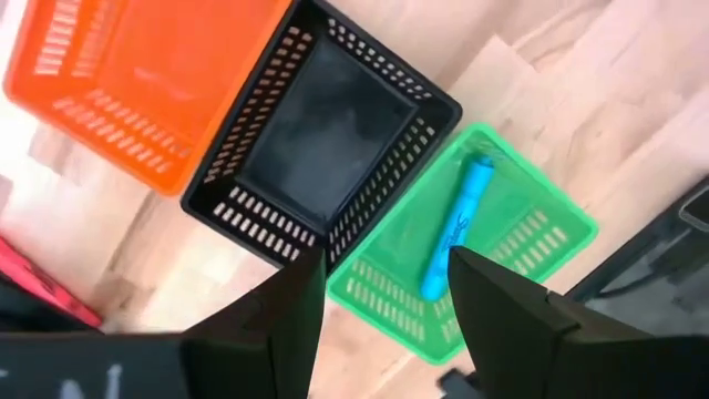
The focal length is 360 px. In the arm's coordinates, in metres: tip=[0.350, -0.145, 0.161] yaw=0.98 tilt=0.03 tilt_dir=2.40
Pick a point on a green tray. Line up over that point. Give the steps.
Green tray: pixel (544, 216)
Going straight down, the gripper lands at: (371, 157)
Offset right in the image ~ 0.125 m
Offset up in the image ~ -0.040 m
Image right, in the arm's axes = (cos(yaw), sin(yaw)) = (cos(0.98), sin(0.98)) = (0.557, 0.830)
Image up, in the arm's axes = (-sin(yaw), cos(yaw)) = (-0.830, 0.557)
Move = offset right * image right + offset up * image up = 0.125 * (0.557, 0.830) + (-0.040) * (-0.830, 0.557) = (0.103, 0.081) m
New position = tip + move = (0.350, -0.145) + (0.103, 0.081) = (0.453, -0.064) m
Distance to move = sqrt(0.103**2 + 0.081**2) = 0.131 m
Lined up before the move (within 0.02 m)? 0.131 >= 0.02, so no
